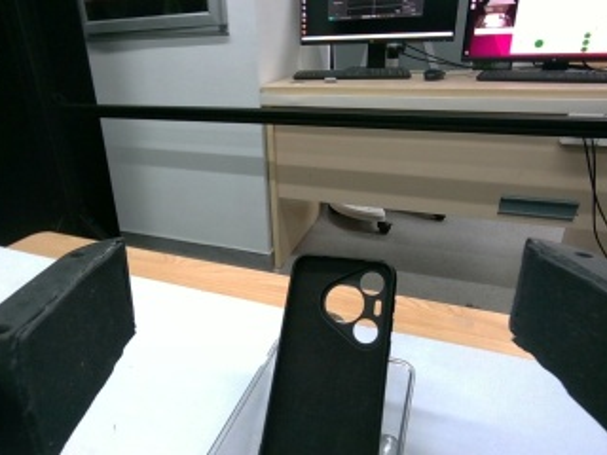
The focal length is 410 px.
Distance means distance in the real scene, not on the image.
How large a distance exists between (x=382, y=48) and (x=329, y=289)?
5.448 feet

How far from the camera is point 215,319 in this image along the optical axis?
0.45m

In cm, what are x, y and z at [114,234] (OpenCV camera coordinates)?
(-77.0, 2.7, 163.9)

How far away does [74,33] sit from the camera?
130.8cm

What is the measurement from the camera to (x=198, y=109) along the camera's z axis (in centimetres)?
120.4

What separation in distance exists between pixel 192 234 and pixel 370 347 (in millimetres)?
1624

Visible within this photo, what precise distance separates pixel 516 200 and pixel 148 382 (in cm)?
128.6

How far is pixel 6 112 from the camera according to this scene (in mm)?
1383

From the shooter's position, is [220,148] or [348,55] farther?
[348,55]

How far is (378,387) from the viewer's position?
0.28 metres

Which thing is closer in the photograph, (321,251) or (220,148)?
(220,148)

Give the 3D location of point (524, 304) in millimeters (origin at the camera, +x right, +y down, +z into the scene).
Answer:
(48, 17, 91)

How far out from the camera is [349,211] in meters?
2.08

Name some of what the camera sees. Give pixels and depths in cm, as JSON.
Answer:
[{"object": "case", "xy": [329, 366], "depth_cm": 29.0}]

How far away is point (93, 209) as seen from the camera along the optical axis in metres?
1.60

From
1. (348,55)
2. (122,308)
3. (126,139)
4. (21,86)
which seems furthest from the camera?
(348,55)

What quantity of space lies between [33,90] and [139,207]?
655mm

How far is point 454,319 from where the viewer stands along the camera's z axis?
465 millimetres
